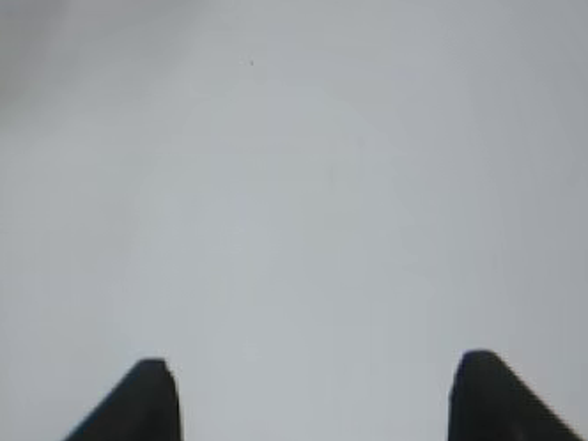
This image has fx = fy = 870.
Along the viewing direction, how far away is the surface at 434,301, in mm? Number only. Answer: 393
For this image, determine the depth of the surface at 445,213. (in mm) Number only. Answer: 424
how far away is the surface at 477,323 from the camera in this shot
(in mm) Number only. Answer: 385
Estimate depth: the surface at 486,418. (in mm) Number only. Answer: 97
